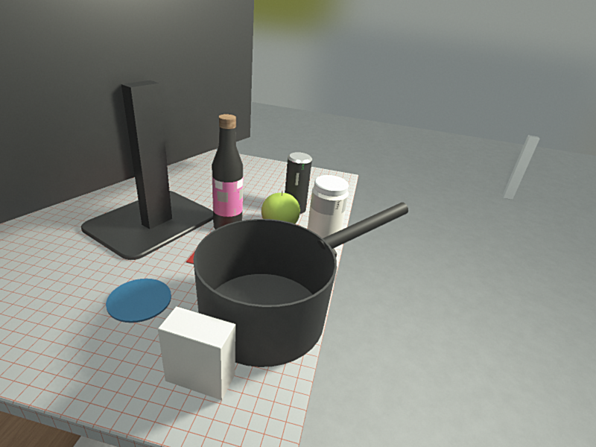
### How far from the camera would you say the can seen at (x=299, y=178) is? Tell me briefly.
Looks like 81.0 cm.

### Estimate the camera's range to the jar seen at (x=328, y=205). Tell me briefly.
Estimated at 70.4 cm.

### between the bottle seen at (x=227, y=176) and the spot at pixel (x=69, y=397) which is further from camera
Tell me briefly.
The bottle seen at (x=227, y=176), I'd say.

